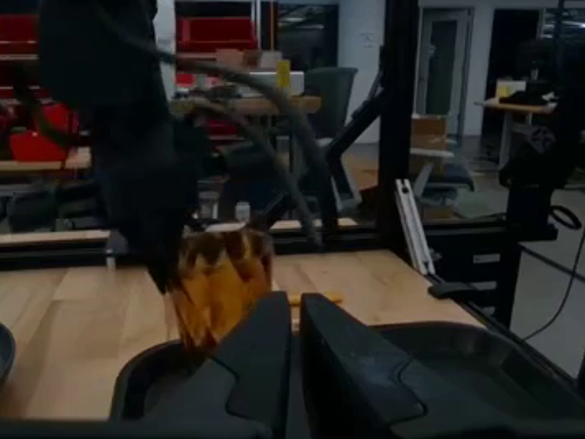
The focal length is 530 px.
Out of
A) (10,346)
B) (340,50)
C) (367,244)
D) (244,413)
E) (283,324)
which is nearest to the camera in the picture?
(244,413)

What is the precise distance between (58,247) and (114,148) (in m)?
0.56

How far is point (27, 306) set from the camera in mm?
634

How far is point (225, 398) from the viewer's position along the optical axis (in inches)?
2.50

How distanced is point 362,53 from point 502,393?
16.785 feet

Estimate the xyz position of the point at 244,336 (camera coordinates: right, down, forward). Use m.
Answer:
(-0.008, 0.018, 0.083)

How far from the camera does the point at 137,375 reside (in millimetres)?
434

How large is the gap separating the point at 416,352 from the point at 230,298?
20.6cm

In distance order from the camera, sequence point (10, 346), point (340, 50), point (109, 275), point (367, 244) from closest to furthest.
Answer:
1. point (10, 346)
2. point (109, 275)
3. point (367, 244)
4. point (340, 50)

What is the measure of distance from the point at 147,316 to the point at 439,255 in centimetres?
45.9

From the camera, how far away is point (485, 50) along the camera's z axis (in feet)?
17.65

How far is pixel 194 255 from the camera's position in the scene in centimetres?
39.4

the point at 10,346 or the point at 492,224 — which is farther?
the point at 492,224

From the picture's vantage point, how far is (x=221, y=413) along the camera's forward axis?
0.197 feet

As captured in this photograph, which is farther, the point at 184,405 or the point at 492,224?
the point at 492,224

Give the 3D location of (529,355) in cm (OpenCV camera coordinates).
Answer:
(20.7, 12.0, 47.7)

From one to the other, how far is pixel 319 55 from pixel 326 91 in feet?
8.51

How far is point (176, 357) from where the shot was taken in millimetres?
472

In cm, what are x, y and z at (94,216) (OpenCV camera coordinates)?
(-13.6, -0.2, 35.5)

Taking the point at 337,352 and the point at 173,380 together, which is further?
the point at 173,380

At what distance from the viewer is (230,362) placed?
0.07 meters

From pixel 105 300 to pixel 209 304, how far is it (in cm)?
31.4

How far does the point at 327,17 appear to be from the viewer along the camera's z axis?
5.12 meters
